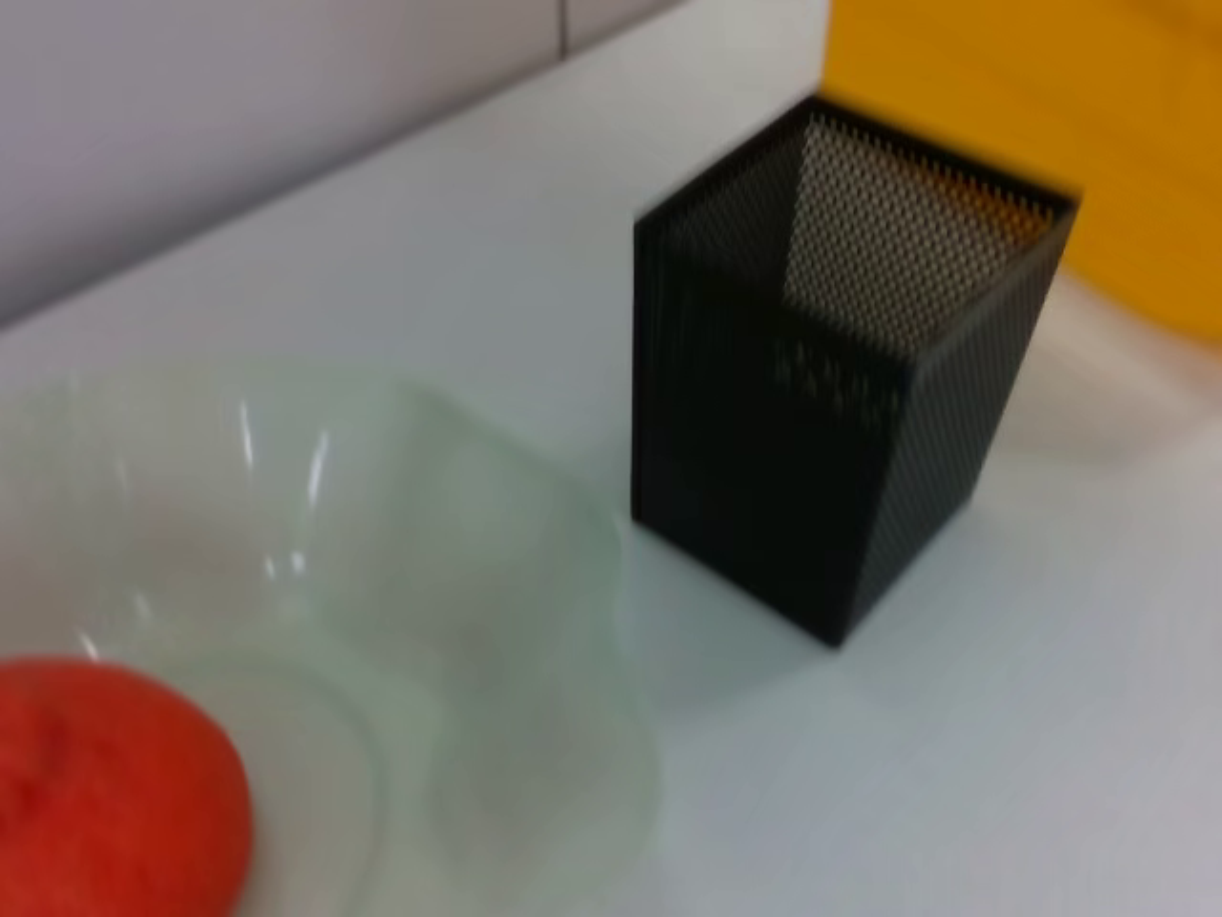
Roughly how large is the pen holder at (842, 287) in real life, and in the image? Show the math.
True size ≈ 12.1 cm
Edge pixels: (719, 570), (895, 130)
Size in the image = √((895 − 719)² + (570 − 130)²) = 474 px
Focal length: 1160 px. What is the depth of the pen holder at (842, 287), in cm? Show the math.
Distance = focal length × true size ÷ size in the image = 1160 × 12.1 ÷ 474 = 29.6 cm
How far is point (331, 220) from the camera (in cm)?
43.1
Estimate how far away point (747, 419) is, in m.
0.27
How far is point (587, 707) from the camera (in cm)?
25.3
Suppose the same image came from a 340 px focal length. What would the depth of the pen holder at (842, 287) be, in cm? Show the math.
Distance = focal length × true size ÷ size in the image = 340 × 12.1 ÷ 474 = 8.7 cm
